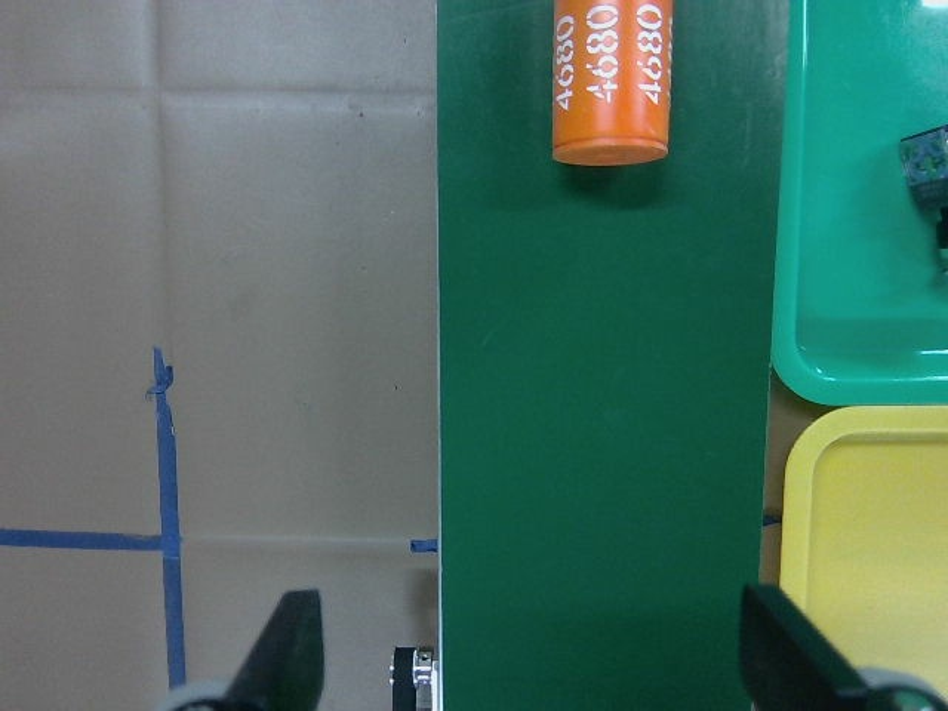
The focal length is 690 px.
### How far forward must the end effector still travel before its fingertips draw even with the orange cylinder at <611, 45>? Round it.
11 centimetres

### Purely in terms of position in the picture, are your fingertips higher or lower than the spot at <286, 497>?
lower

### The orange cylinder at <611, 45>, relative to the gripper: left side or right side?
right

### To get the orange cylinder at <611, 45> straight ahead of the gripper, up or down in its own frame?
up

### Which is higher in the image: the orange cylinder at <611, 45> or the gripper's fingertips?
the orange cylinder at <611, 45>

